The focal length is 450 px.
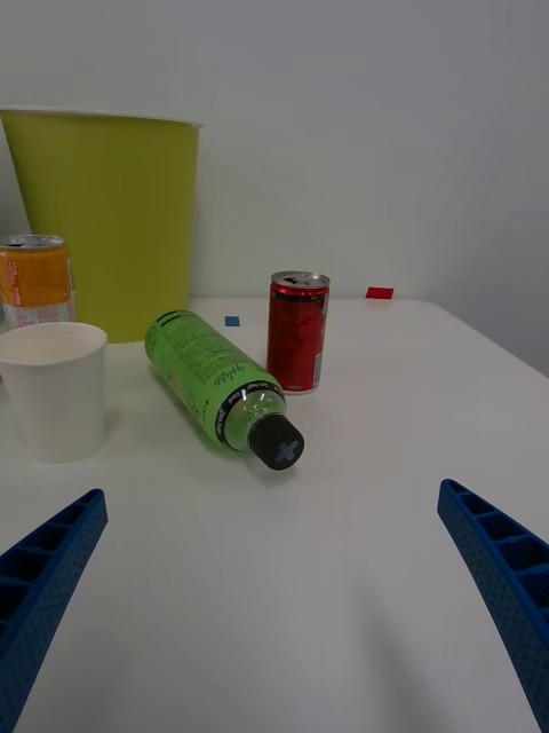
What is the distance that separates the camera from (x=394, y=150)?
0.622 meters

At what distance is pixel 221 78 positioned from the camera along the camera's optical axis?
55.1 centimetres

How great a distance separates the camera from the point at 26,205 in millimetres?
450

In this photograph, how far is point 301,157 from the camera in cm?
60.8

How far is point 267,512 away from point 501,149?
0.633 m

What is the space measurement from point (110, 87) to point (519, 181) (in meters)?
0.582

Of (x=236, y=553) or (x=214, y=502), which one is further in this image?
(x=214, y=502)

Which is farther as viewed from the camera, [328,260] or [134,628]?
[328,260]

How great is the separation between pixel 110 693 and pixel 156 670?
0.019 m

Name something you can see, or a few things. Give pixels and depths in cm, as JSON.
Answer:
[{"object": "upright red can", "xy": [297, 330], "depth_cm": 38.7}]

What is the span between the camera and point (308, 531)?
269 mm

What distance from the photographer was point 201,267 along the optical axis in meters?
0.657

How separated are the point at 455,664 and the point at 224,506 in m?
0.148

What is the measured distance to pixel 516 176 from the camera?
0.659m

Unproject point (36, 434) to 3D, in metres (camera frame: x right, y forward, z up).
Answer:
(-0.158, 0.298, -0.045)

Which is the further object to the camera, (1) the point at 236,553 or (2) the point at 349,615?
(1) the point at 236,553

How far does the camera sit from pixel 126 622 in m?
0.211

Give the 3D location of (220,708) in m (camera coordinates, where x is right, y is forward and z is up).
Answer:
(-0.021, 0.181, -0.139)
